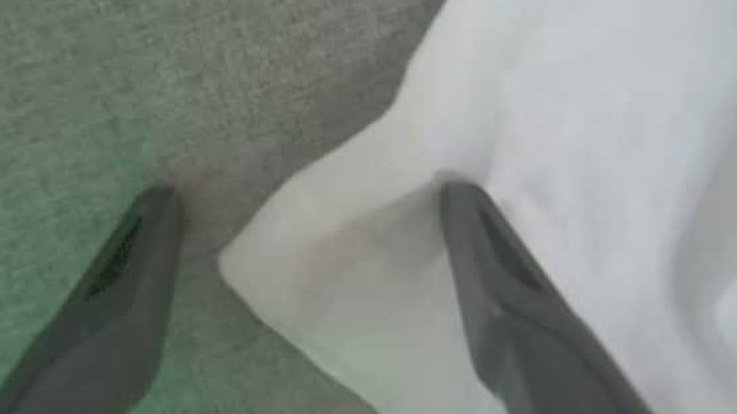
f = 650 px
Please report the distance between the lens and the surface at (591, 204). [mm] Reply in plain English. 105 millimeters, roughly.
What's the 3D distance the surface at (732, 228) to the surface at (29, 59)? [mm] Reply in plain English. Estimated: 109 millimeters.
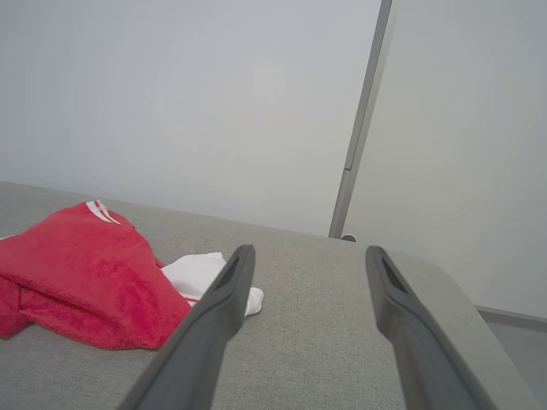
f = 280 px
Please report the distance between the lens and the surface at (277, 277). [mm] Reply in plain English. 369 millimeters, roughly.
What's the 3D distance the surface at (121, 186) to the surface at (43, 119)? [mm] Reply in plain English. Estimated: 229 millimeters.
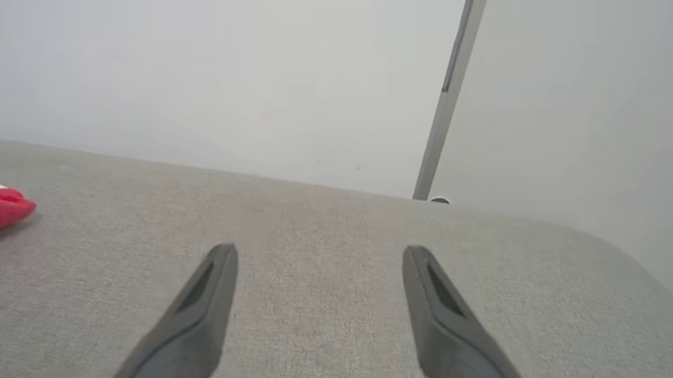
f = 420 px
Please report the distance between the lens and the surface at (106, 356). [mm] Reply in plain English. 215 millimeters, roughly.
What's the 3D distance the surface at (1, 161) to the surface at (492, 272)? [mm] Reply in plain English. Estimated: 479 millimeters.
